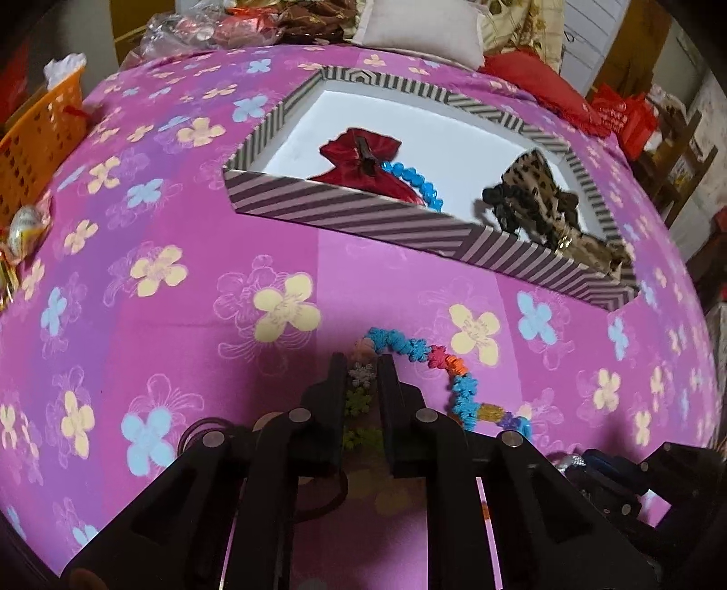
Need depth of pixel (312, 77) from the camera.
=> 21.8 centimeters
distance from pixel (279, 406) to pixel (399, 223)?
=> 11.3 centimeters
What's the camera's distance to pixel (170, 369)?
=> 11.7 centimeters
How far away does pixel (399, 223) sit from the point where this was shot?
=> 15.1 centimeters
